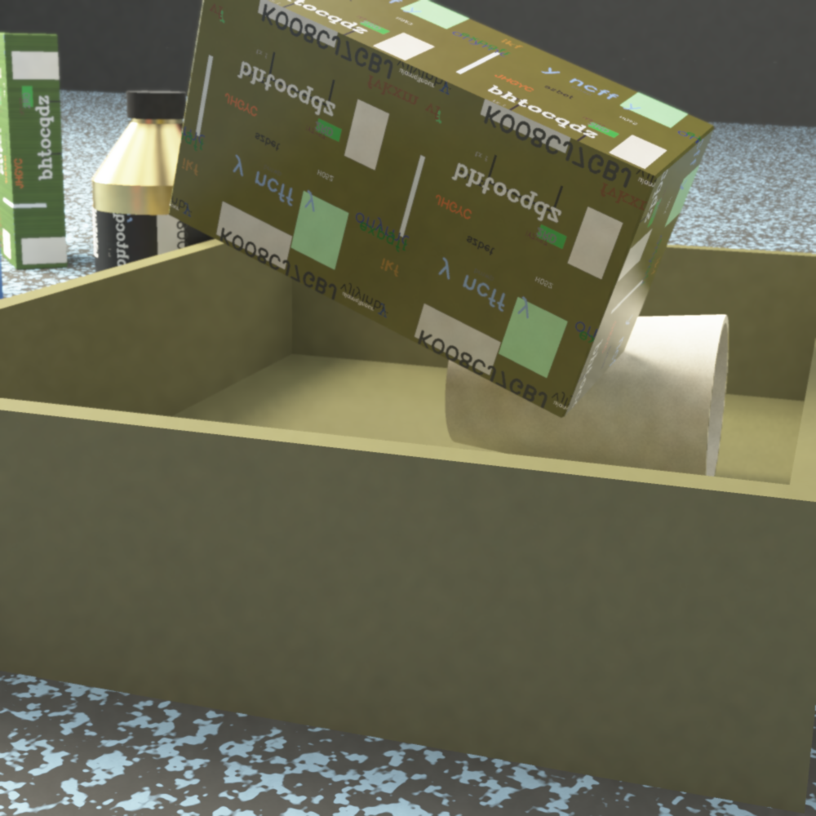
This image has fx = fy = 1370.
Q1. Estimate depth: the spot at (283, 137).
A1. 46.8 centimetres

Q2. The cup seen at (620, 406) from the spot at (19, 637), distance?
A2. 23.4 centimetres

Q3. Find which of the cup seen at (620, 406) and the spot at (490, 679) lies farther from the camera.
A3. the cup seen at (620, 406)

